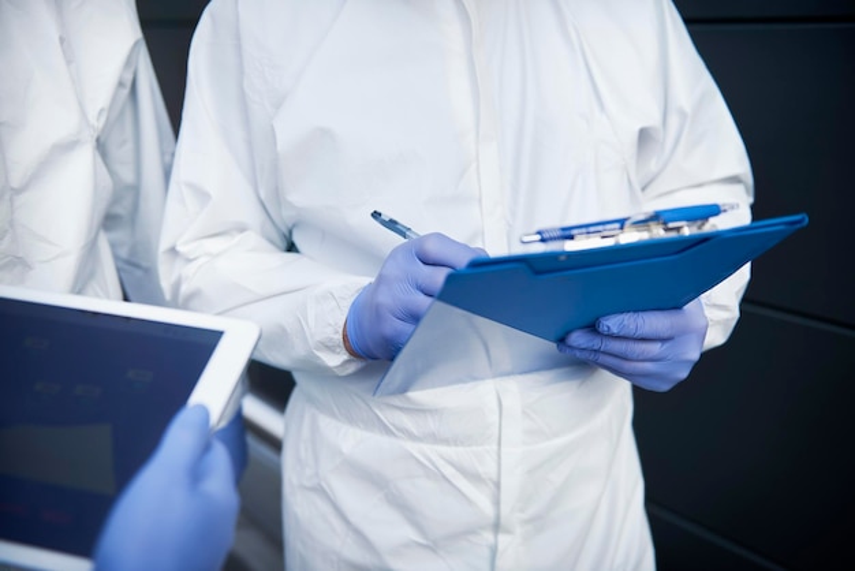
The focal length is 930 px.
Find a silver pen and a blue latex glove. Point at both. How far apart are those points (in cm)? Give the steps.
Silver pen: pixel (395, 226), depth ≈ 62.7 cm
Blue latex glove: pixel (643, 344), depth ≈ 62.3 cm
Offset across the image ≈ 18.5 cm
Depth offset = 62.7 − 62.3 = 0.4 cm
Total distance = √(offset across the image² + depth offset²) = √(18.5² + 0.4²) = 18.5 cm
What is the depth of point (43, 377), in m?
0.519
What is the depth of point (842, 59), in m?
0.814
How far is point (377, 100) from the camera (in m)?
0.675
